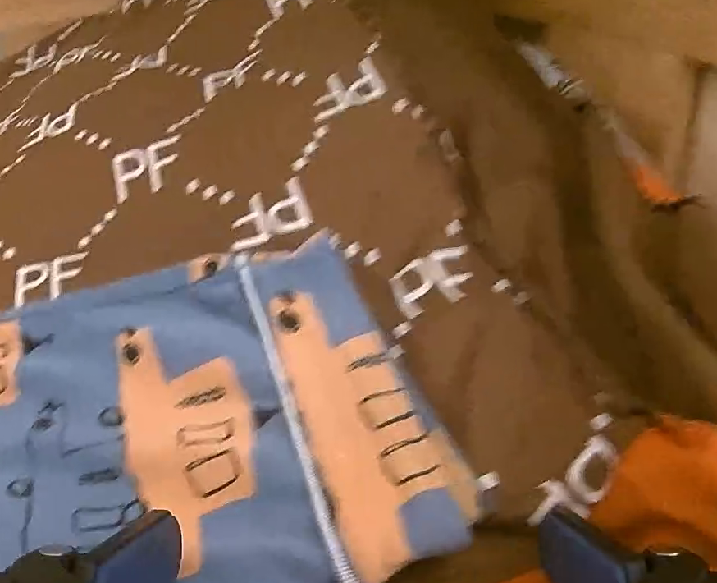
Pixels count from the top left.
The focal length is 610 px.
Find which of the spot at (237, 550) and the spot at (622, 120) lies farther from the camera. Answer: Of the spot at (237, 550) and the spot at (622, 120), the one with the larger depth is the spot at (622, 120).
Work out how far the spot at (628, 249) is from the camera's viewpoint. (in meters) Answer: The spot at (628, 249) lies at roughly 0.185 m from the camera.
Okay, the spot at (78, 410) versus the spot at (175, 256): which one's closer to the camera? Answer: Between the spot at (78, 410) and the spot at (175, 256), the one that comes first in depth is the spot at (78, 410).
